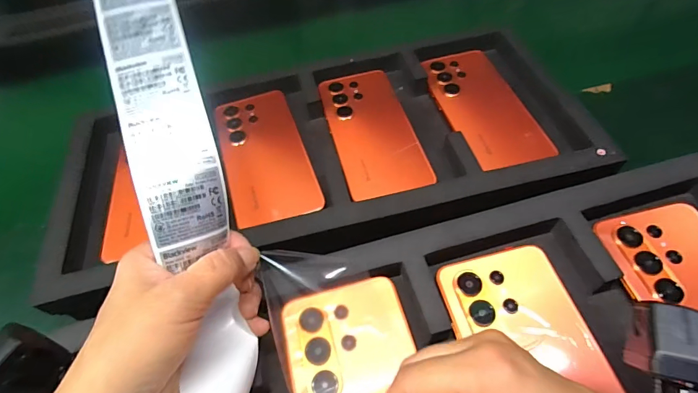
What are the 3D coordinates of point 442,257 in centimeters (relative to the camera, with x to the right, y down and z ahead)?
(6.3, 4.1, 26.6)

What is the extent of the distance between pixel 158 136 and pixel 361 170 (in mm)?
185

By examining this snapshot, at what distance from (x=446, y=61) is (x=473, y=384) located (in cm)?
36.3

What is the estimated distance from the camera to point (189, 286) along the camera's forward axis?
0.188m

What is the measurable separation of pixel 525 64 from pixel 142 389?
16.92 inches

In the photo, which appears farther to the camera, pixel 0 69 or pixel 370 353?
pixel 0 69

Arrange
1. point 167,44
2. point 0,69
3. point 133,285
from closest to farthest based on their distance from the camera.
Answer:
point 133,285 → point 167,44 → point 0,69

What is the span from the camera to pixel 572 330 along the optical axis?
9.47 inches

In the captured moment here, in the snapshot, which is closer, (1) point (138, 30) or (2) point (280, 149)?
(1) point (138, 30)

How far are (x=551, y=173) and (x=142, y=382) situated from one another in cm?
31.9

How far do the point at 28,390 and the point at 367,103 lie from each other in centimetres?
33.7

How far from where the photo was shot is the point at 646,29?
1939 millimetres

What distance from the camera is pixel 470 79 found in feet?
1.378

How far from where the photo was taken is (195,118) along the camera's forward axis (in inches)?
8.61

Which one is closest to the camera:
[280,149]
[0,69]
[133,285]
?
[133,285]

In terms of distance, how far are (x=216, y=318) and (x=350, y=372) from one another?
0.086 metres

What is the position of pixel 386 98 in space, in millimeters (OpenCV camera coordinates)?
(39, -102, 409)

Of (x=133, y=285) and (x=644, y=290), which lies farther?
(x=644, y=290)

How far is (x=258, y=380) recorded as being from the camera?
225mm

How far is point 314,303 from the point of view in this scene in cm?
26.2

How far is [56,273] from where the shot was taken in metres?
0.303

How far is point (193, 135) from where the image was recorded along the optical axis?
217 mm

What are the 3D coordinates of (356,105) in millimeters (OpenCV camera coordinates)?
(7, -94, 407)
